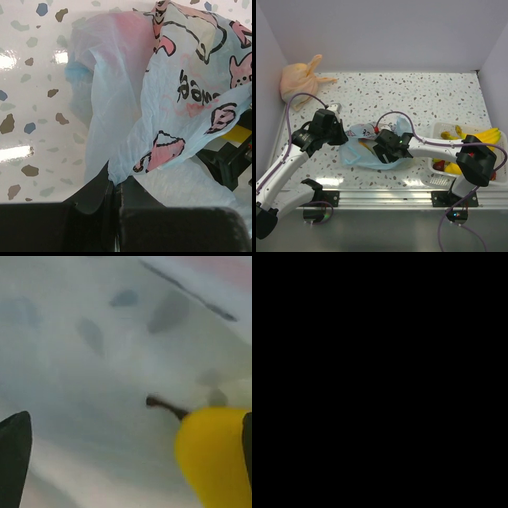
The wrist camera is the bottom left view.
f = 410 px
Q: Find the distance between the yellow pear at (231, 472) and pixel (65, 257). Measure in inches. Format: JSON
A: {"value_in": 4.0}
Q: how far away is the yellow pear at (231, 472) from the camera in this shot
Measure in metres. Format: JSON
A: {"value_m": 0.154}
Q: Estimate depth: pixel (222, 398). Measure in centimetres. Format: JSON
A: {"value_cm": 17.3}
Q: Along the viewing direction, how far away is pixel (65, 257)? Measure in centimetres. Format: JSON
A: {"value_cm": 14.8}
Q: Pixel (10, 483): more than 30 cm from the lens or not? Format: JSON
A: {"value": false}
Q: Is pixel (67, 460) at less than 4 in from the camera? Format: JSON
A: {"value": false}
